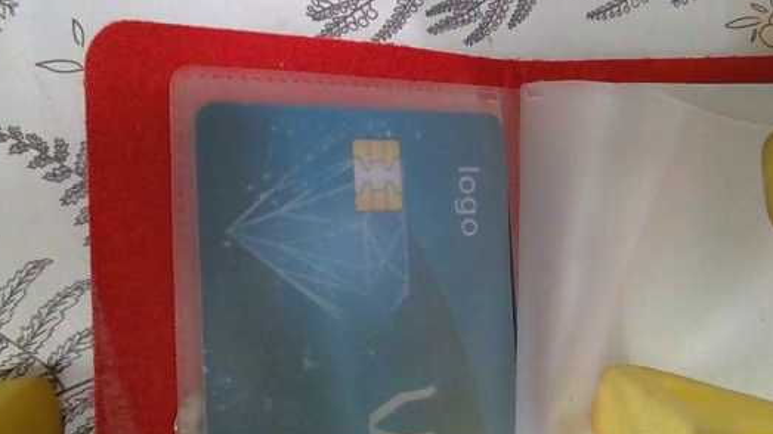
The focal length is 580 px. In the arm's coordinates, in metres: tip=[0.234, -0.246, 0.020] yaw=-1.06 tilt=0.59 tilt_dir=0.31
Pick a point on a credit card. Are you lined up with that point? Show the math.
Credit card: at (355, 247)
Spot straight below the gripper: (323, 400)
Gap right in the picture ≈ 0.004 m
Gap up in the picture ≈ 0.024 m
Picture right, in the arm's axes = (cos(yaw), sin(yaw)) = (cos(-1.06), sin(-1.06)) = (0.489, -0.872)
Picture up, in the arm's axes = (-sin(yaw), cos(yaw)) = (0.872, 0.489)
Move = gap right × picture right + gap up × picture up = 0.004 × (0.489, -0.872) + 0.024 × (0.872, 0.489) = (0.023, 0.008) m
New position = tip + move = (0.234, -0.246) + (0.023, 0.008) = (0.257, -0.238) m
Length of the move = √(0.023² + 0.008²) = 0.024 m
Lined up (within 0.02 m)? 0.024 ≥ 0.02, so no
